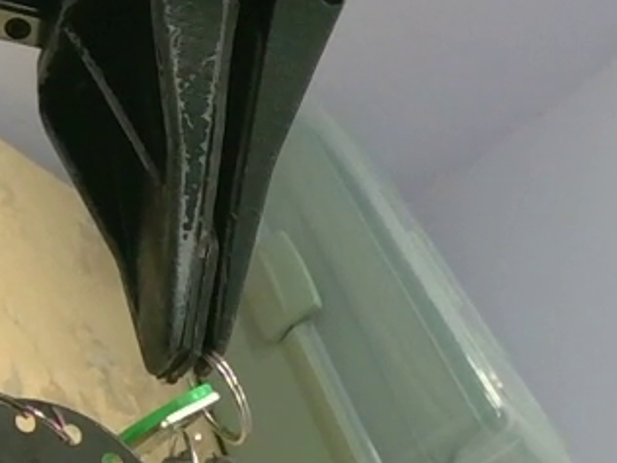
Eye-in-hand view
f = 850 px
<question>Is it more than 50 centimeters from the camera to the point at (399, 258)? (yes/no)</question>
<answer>Yes.</answer>
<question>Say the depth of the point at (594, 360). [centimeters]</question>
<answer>Roughly 82.9 centimeters.</answer>
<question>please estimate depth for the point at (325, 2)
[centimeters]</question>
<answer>Roughly 16.8 centimeters.</answer>
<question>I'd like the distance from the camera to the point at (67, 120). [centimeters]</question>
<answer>Roughly 19.1 centimeters.</answer>
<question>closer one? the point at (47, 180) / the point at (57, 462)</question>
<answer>The point at (57, 462).</answer>
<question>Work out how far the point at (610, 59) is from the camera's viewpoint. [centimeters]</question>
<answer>Roughly 98.3 centimeters.</answer>
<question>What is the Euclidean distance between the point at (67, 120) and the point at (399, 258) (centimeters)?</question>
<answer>Roughly 51.5 centimeters.</answer>
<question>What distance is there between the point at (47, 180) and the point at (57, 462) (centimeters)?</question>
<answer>Roughly 61.4 centimeters.</answer>
